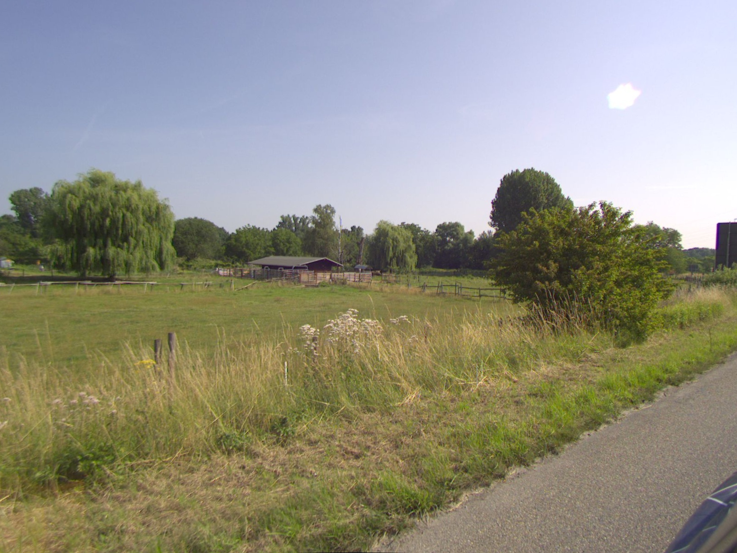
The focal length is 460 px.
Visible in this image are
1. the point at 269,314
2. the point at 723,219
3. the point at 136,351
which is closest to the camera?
the point at 136,351

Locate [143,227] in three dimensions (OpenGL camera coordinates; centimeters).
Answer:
(-2714, 560, -5404)

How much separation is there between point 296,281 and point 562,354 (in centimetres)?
5887

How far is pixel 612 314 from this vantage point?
1162 cm

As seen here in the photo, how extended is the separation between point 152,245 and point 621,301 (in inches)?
2206

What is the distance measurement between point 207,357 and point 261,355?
1.71m

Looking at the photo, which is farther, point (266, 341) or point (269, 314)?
point (269, 314)

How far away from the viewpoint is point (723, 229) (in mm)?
33680

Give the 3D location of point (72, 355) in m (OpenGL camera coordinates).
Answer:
(-9.52, -2.47, -14.43)

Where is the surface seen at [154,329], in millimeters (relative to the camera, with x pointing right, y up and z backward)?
(-9124, -2177, -19164)

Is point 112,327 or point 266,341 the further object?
point 112,327

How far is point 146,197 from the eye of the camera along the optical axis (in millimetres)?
56888

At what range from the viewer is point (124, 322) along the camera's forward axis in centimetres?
2311

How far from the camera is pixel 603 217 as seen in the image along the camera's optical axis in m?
13.0

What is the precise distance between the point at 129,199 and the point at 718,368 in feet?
189

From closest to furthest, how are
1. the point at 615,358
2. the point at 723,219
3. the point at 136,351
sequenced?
the point at 615,358 < the point at 136,351 < the point at 723,219

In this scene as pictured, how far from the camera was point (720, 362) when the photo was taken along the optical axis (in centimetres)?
825

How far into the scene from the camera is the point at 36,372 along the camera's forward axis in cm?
1187

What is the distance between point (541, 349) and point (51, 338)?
1842 cm

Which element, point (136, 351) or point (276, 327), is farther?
point (276, 327)

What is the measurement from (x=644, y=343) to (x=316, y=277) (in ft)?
186

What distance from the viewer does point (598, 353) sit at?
951cm

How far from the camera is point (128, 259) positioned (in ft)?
172
